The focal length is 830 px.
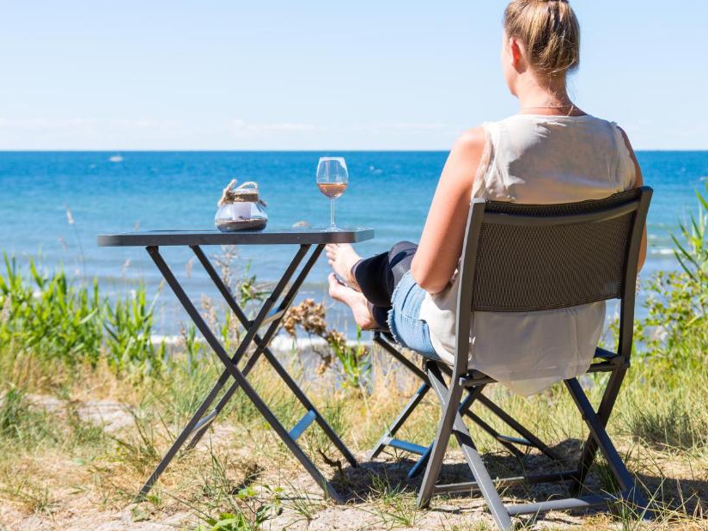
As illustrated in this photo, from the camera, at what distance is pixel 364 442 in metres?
3.37

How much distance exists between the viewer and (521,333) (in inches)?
88.4

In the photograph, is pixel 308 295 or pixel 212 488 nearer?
pixel 212 488

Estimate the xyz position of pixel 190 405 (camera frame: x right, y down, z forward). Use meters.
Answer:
(-0.72, 0.62, 3.68)

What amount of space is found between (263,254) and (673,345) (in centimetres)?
1030

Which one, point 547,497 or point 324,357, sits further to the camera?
point 324,357

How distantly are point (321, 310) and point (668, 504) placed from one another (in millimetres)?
2621

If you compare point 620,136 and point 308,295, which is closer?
point 620,136

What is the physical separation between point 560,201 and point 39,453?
7.59ft

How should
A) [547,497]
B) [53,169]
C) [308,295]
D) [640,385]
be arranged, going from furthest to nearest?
[53,169] > [308,295] > [640,385] > [547,497]

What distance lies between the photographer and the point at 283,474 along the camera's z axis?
2953mm

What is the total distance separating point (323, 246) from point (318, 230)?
60 millimetres

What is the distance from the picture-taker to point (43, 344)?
5.11 metres

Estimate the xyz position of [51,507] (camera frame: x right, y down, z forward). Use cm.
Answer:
(-99, 79, 276)

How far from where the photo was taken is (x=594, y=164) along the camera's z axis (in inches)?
83.9

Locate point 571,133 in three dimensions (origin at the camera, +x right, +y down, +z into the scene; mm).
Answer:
(559, -339, 2095)

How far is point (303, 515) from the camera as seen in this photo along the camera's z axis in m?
2.54

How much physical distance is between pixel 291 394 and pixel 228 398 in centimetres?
113

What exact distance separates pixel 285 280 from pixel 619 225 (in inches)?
44.2

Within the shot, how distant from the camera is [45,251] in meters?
19.2

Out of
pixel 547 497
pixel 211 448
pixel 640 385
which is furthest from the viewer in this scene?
pixel 640 385

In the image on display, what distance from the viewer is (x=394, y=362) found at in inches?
183

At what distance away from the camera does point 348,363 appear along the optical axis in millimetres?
4656
